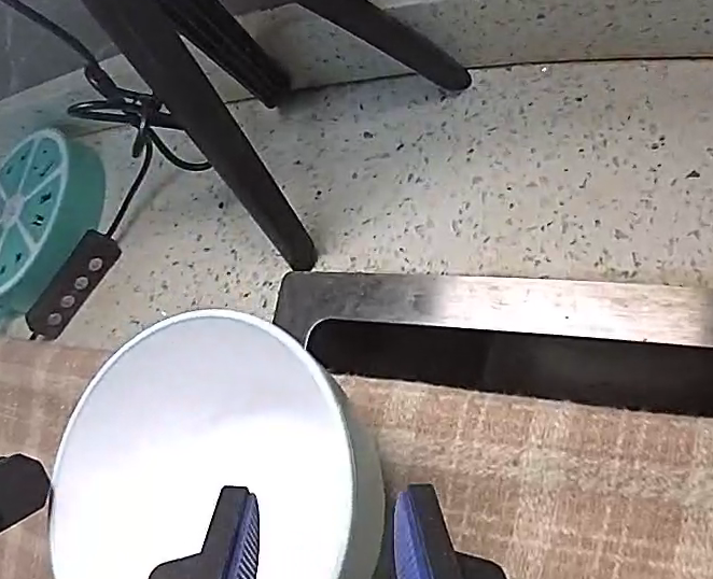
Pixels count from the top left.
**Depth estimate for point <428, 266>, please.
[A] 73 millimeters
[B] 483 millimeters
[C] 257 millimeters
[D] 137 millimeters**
C

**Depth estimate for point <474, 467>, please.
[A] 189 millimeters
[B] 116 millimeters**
A

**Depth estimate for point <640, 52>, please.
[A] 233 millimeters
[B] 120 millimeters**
A

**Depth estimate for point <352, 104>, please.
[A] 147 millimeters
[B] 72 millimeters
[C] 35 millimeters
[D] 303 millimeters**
D

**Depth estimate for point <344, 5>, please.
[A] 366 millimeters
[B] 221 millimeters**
B

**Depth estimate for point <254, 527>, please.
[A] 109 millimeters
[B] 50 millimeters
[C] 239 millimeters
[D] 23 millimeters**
A

